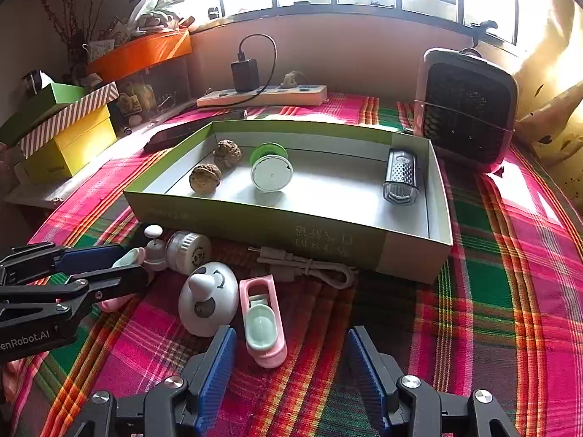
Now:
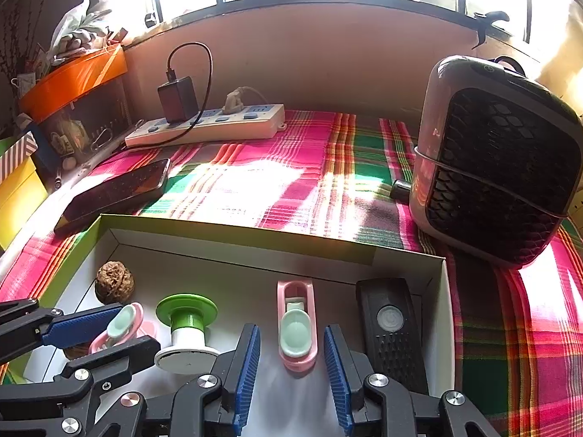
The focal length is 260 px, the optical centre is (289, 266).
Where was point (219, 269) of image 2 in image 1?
[300, 152]
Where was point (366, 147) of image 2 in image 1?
[387, 114]
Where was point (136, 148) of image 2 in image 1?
[206, 107]
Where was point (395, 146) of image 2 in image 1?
[407, 116]
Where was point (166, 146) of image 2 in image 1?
[235, 107]
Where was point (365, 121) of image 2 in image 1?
[386, 102]
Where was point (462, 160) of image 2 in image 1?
[438, 100]
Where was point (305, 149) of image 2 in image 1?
[344, 112]
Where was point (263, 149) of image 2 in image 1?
[314, 110]
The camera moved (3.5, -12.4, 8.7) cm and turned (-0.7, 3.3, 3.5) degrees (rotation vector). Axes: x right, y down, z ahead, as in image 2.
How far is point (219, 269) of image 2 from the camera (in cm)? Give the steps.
Match in image 1: (300, 152)
Lens distortion: too large to triangulate
Depth ≈ 16.4 cm
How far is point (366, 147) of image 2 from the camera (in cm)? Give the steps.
Match in image 1: (387, 114)
Lens distortion: too large to triangulate
Depth ≈ 26.8 cm
